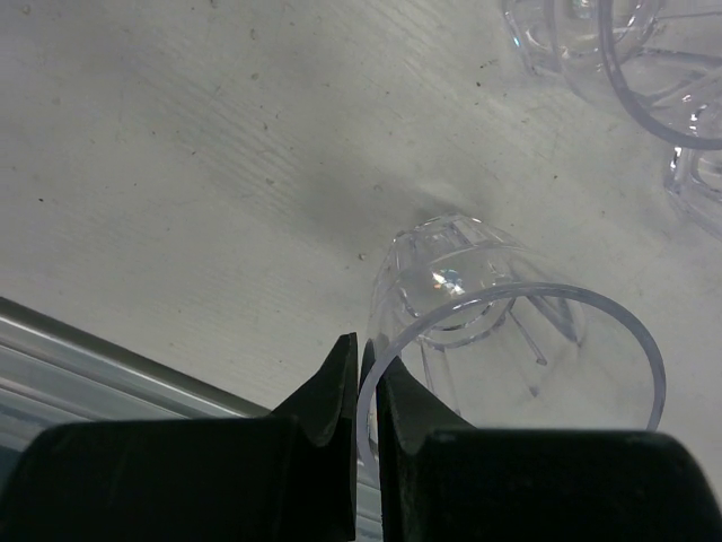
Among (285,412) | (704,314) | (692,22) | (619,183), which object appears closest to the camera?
(285,412)

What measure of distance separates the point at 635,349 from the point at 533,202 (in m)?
0.120

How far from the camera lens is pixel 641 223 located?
0.221 metres

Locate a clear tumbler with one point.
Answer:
[485, 288]

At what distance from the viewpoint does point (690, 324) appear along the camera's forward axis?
25.5 cm

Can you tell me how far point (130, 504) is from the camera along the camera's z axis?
0.030 meters

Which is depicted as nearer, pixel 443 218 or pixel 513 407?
pixel 443 218

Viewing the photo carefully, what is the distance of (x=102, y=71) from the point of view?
172 millimetres

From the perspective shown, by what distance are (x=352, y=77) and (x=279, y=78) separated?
0.030 meters

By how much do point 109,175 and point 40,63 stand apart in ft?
0.152

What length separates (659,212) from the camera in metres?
0.219

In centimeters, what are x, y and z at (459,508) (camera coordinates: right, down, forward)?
(0.6, 1.6, 3.0)

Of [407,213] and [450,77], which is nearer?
[450,77]

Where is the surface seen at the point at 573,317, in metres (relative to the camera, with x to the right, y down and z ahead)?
(0.113, 0.022, 0.244)

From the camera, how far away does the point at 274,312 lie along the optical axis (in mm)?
231

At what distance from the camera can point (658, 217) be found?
22.0 cm

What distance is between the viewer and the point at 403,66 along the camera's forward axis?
179 mm

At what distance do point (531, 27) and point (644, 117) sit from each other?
68 mm
